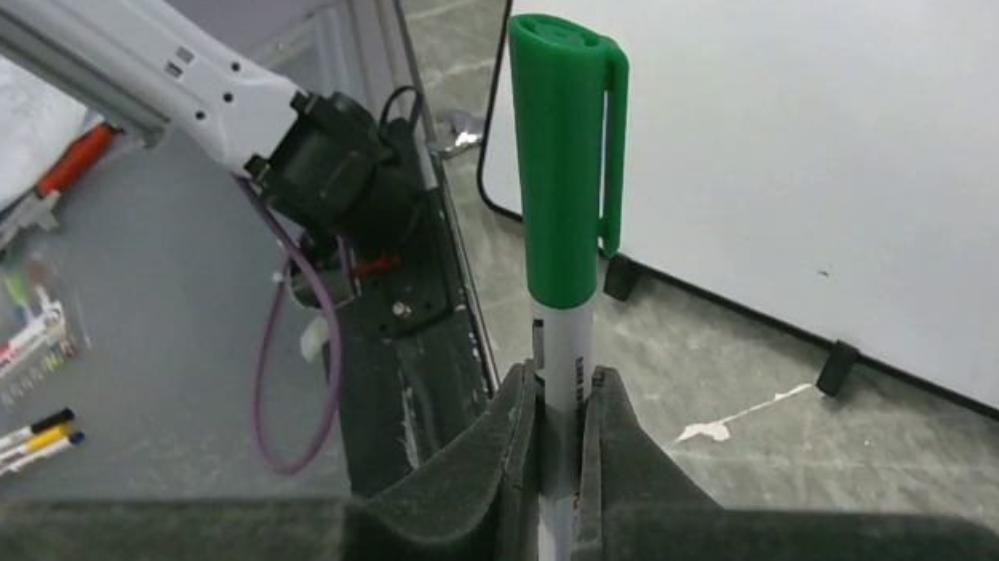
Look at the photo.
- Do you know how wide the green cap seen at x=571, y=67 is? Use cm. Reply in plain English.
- Around 1.5 centimetres across.
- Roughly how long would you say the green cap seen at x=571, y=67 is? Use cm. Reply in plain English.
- Approximately 4.0 centimetres.
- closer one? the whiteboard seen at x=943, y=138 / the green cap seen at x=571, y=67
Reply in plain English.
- The green cap is closer.
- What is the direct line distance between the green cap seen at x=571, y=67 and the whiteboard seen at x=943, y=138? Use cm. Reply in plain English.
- It comes to 31.5 centimetres.
